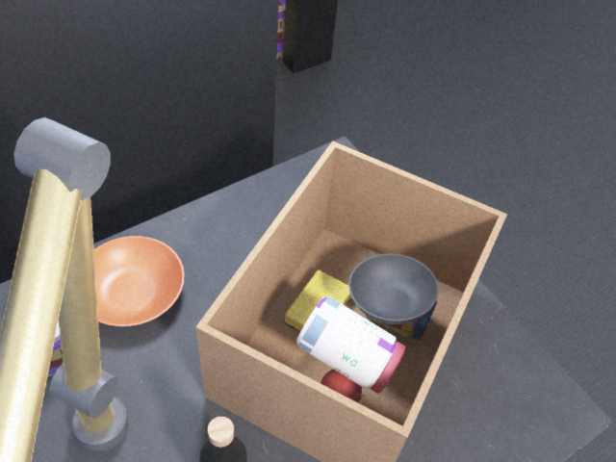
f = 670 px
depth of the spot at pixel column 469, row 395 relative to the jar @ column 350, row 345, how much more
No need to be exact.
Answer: 0.15 m.
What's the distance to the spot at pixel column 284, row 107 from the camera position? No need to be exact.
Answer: 2.76 m.
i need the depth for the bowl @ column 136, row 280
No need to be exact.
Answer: 1.16 m.
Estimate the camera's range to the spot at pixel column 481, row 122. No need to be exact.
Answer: 2.78 m.
